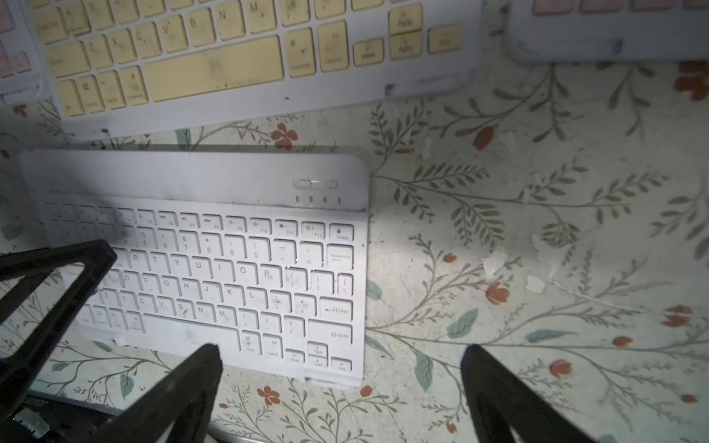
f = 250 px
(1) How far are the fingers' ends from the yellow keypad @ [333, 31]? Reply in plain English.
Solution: About 0.133m from the yellow keypad @ [333, 31].
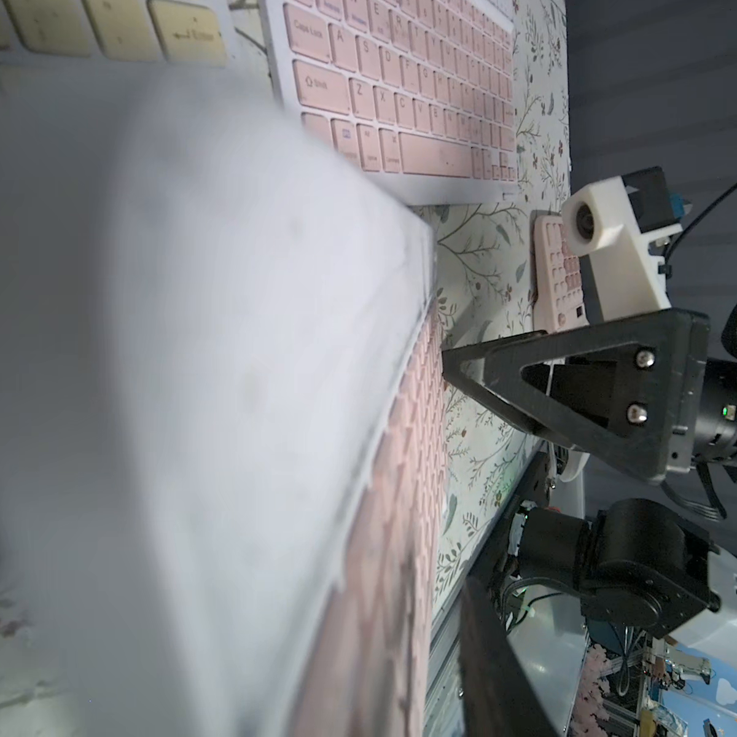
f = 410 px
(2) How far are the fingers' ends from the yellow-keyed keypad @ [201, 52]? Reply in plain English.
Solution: About 0.160m from the yellow-keyed keypad @ [201, 52].
